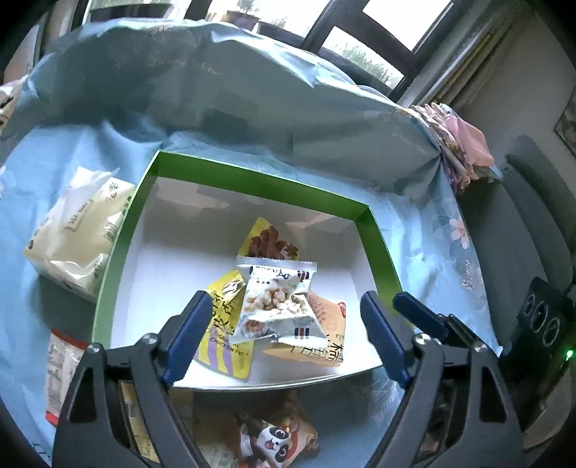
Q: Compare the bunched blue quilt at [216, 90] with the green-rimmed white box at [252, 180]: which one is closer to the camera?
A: green-rimmed white box
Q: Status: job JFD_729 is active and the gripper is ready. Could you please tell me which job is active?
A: JFD_729
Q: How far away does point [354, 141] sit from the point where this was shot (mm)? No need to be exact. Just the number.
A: 458
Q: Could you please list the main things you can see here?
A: Open box, packets, blue fabric, black gripper, window
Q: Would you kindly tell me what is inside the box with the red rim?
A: The rim is green, not red; packets are inside.
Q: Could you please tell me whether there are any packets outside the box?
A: Yes, there are packets outside the box.
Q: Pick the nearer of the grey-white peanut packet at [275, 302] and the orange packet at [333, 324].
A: grey-white peanut packet
